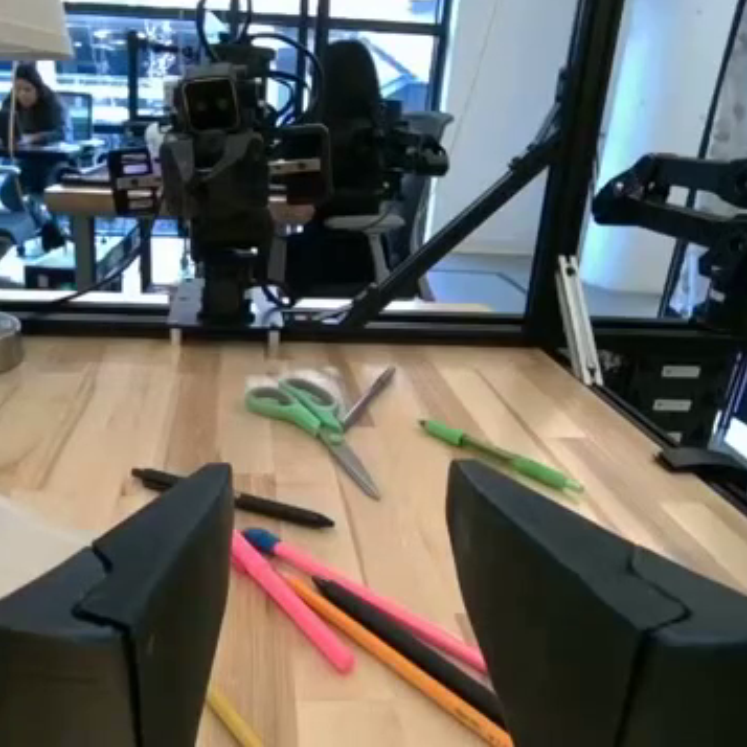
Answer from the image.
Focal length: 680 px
Query: To line the dark pen at (145, 476) up vertically with the long yellow pencil at (467, 714) in the picture, must the dark pen at (145, 476) slide to the right?
[1] no [2] yes
Result: [2] yes
Query: Reading this image like a line of English text, which would you reach first, the long yellow pencil at (467, 714) or the dark pen at (145, 476)?
[1] the dark pen [2] the long yellow pencil
Result: [1] the dark pen
Query: In a depth map coloured red for near and blue for far, would the dark pen at (145, 476) be bluer than the long yellow pencil at (467, 714)?
[1] yes [2] no
Result: [1] yes
